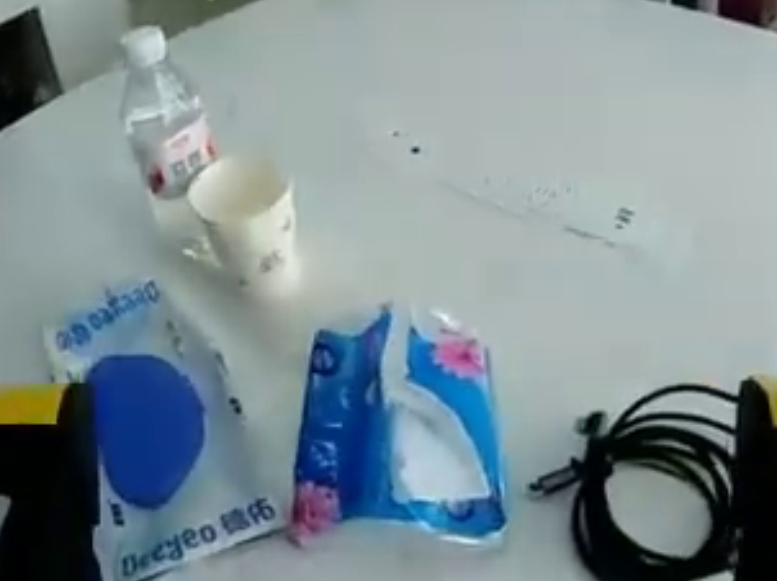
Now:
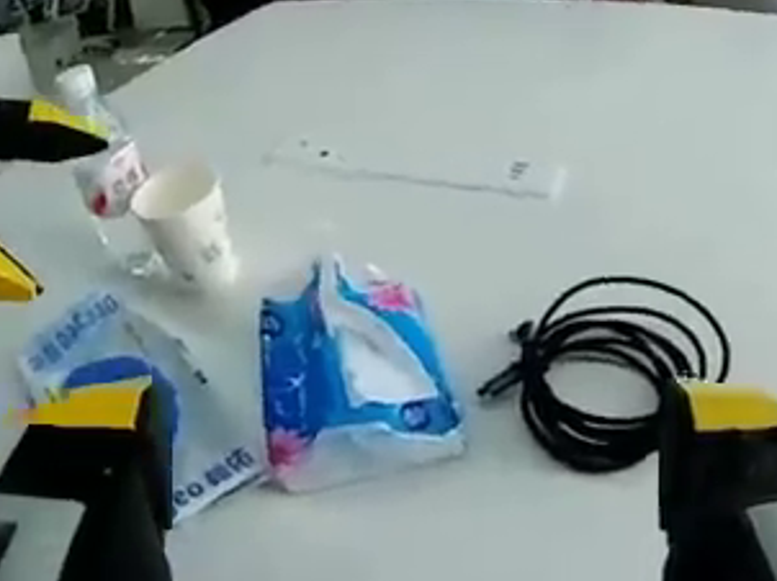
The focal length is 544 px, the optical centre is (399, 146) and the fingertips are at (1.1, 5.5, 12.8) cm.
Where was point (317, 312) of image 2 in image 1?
[376, 365]
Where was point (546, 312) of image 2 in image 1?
[624, 412]
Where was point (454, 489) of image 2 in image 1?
out of view
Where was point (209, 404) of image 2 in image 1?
[239, 439]
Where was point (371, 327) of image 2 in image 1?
[433, 409]
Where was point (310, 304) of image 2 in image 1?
[370, 349]
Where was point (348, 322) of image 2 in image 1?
[408, 402]
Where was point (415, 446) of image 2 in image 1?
[453, 545]
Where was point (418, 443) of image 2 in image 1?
[456, 544]
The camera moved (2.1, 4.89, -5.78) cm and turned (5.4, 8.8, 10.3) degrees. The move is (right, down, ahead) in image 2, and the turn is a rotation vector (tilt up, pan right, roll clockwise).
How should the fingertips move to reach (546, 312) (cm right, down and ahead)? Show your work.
Match in image 1: (624, 412)
Lens distortion: too large to triangulate
Estimated depth: about 32.0 cm
Right of the camera: about 9.2 cm
Down from the camera: about 10.4 cm
Offset = (right, down, depth) - fingertips = (9.2, 10.4, 32.0) - (1.1, 5.5, 12.8) = (8.1, 4.9, 19.2) cm
Would the fingertips close on that exact spot? no
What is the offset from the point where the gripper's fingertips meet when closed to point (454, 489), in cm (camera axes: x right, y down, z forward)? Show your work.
Match in image 1: out of view, so can't triangulate
Estimated depth: about 24.5 cm
Right of the camera: about 2.9 cm
Down from the camera: about 18.2 cm
Offset = (right, down, depth) - fingertips = (2.9, 18.2, 24.5) - (1.1, 5.5, 12.8) = (1.8, 12.7, 11.7) cm
Would the fingertips close on that exact spot? no
